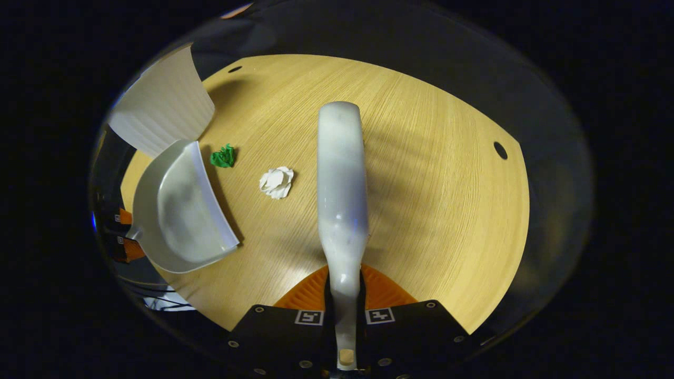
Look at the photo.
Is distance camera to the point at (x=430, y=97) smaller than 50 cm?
Yes.
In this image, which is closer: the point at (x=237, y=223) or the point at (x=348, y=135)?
The point at (x=348, y=135).
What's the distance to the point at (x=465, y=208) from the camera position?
About 17.4 cm.
